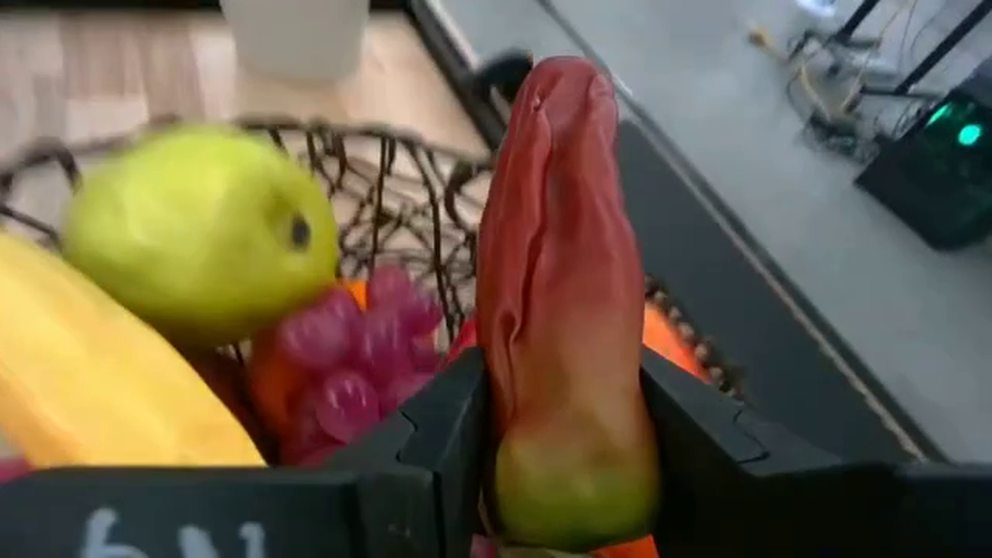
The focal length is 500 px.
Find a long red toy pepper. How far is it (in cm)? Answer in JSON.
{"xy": [561, 264], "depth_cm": 8.9}
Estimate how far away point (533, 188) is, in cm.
9.5
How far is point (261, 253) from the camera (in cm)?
14.9
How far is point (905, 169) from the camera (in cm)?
241.5
